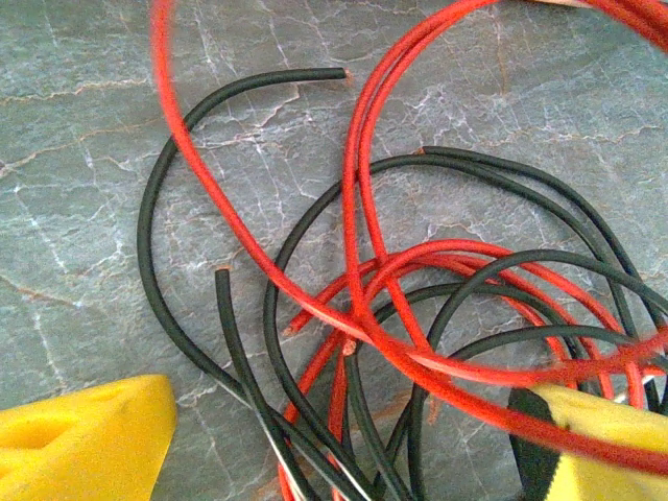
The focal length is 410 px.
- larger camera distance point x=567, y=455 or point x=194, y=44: point x=194, y=44
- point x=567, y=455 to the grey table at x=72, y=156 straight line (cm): 12
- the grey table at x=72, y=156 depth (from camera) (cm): 10
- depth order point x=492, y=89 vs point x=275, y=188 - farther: point x=492, y=89
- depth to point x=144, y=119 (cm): 11
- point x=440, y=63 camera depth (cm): 14
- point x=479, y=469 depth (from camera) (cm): 12
